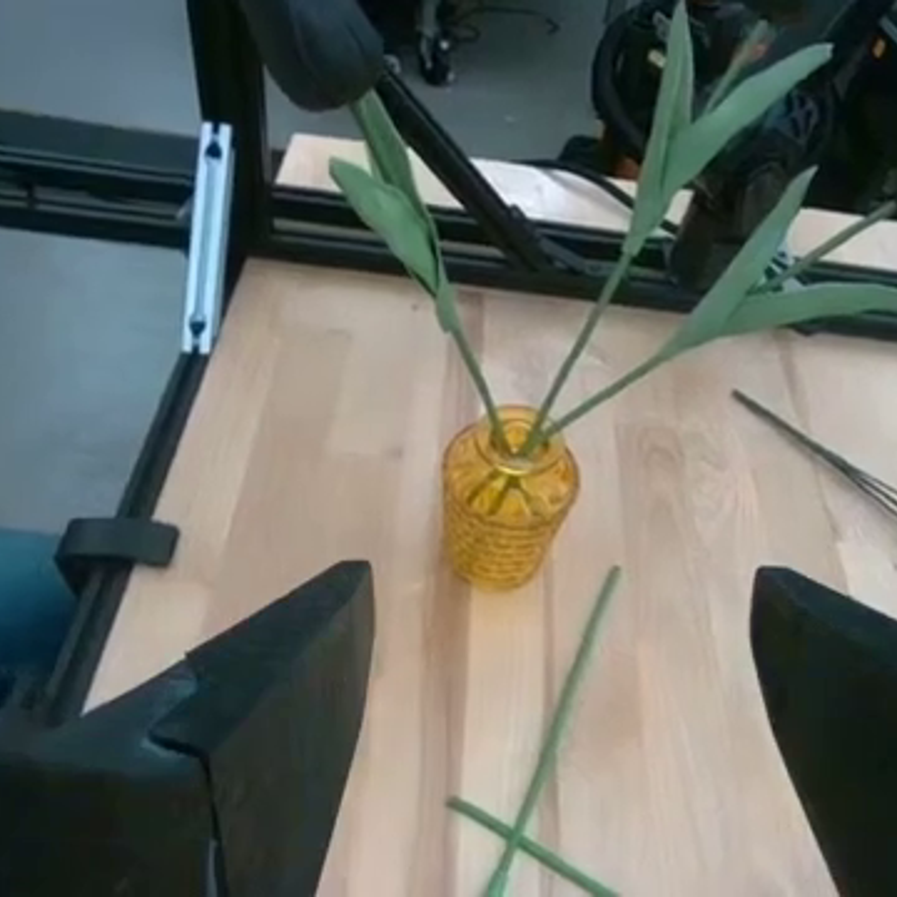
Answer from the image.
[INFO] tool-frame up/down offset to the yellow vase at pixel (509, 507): 11 cm down
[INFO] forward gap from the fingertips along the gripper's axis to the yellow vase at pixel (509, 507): 27 cm
